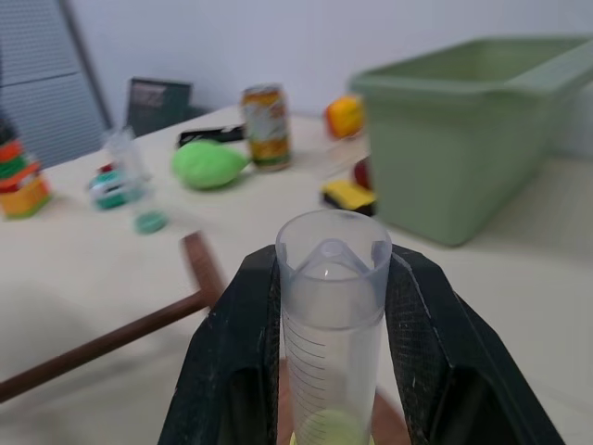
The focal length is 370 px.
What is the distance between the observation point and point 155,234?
1.393 ft

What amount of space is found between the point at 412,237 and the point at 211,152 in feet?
0.955

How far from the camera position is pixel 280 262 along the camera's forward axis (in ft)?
0.283

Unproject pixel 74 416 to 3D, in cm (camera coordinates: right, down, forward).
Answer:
(-13.8, 12.6, 23.2)

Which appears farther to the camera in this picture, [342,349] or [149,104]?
[149,104]

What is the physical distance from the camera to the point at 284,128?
1.718 feet

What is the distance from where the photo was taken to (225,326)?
0.065 metres

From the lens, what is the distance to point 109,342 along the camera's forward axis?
0.766 feet

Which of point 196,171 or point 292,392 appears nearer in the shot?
point 292,392

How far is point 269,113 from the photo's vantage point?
505 mm

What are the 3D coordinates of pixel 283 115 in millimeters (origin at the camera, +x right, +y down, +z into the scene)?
(-9, -149, 519)

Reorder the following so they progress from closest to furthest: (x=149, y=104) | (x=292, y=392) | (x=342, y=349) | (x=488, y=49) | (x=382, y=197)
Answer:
(x=342, y=349), (x=292, y=392), (x=382, y=197), (x=488, y=49), (x=149, y=104)

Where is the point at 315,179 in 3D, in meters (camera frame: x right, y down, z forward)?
(0.036, -0.056, 0.504)

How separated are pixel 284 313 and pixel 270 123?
0.445m

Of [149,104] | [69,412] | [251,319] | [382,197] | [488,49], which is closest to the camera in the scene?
[251,319]

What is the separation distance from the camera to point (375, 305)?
87mm

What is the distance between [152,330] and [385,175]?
0.814 ft

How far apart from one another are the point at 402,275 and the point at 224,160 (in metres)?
0.444

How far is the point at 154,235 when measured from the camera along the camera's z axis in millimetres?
421

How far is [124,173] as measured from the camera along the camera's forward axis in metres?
0.403

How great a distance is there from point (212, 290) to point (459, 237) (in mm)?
234

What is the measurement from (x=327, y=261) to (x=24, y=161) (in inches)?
21.70

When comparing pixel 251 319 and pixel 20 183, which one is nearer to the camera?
pixel 251 319
